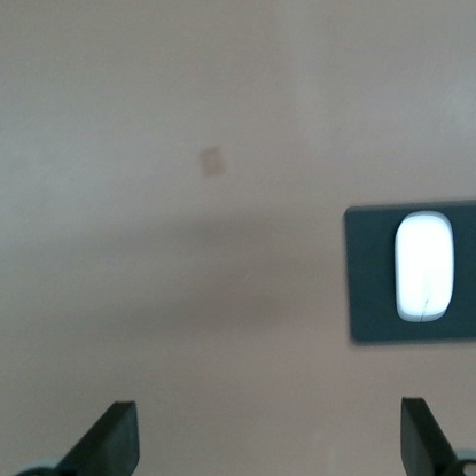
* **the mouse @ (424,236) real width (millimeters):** 63
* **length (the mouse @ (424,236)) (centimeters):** 13
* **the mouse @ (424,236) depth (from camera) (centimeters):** 49
